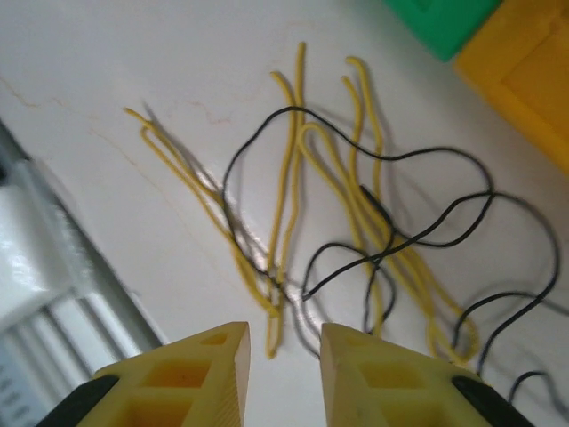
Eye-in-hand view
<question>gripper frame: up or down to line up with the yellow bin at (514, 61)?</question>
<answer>Up</answer>
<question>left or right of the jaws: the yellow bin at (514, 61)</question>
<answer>Right</answer>
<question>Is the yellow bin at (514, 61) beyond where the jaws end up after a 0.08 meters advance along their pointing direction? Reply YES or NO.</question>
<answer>NO</answer>
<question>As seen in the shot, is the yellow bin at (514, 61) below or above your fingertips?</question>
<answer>Above</answer>
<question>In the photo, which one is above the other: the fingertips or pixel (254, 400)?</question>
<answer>The fingertips</answer>
